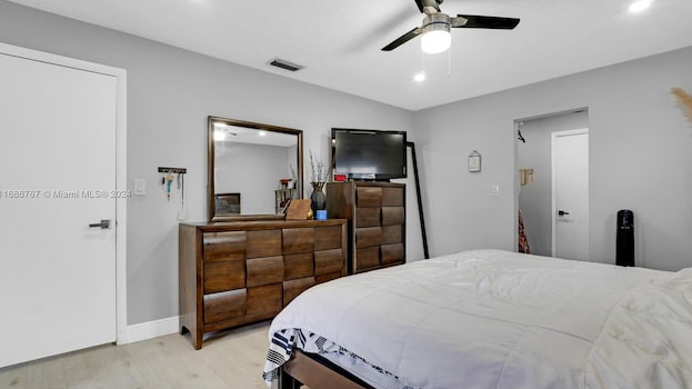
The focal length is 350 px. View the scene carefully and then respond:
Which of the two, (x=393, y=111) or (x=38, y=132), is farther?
(x=393, y=111)

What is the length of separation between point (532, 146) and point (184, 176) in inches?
182

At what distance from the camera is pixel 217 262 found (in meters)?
2.58

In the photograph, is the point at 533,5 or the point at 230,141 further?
the point at 230,141

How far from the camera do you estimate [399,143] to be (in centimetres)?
421

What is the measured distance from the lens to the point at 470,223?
14.5 feet

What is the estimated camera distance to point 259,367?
2.22 metres

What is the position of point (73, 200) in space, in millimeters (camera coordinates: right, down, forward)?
(-1938, 44, 2450)

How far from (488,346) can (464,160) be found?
3746 millimetres

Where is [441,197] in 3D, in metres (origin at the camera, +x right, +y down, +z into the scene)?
(1.31, 0.04, 4.74)

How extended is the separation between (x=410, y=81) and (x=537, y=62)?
1217 millimetres

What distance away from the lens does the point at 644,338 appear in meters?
0.97

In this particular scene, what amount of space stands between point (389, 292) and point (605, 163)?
3077 mm

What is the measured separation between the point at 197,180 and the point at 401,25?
2100 mm

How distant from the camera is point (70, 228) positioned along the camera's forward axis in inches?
95.8

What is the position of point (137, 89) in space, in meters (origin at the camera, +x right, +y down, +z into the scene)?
(-1.65, -0.83, 2.72)

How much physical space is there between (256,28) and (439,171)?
3.07m

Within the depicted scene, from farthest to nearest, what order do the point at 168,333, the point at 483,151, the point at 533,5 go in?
the point at 483,151 > the point at 168,333 > the point at 533,5

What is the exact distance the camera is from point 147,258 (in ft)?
9.00

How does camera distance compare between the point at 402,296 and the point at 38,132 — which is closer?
the point at 402,296

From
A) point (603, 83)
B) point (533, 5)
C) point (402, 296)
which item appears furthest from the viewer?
point (603, 83)

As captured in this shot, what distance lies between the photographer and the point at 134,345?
258 cm

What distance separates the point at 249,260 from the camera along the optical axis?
8.94 ft
